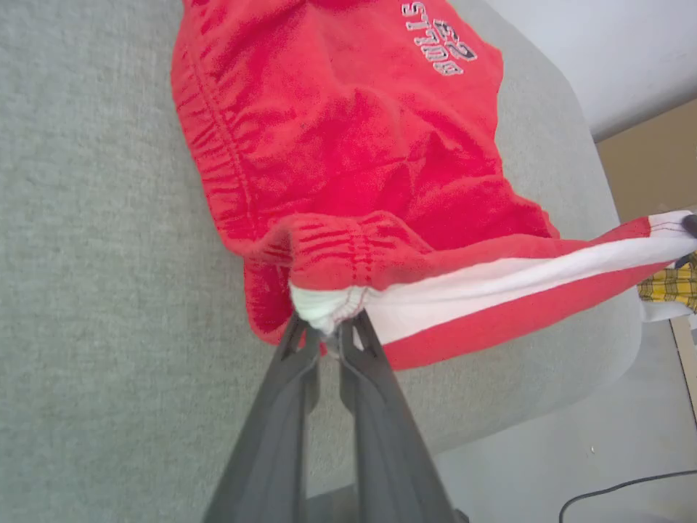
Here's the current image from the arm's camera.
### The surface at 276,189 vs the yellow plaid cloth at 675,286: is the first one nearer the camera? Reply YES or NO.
YES

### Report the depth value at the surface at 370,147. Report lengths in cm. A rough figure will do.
approx. 17 centimeters

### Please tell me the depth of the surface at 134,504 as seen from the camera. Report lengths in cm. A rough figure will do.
approx. 14 centimeters

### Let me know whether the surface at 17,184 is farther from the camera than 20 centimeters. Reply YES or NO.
NO

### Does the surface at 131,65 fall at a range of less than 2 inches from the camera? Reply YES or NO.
NO

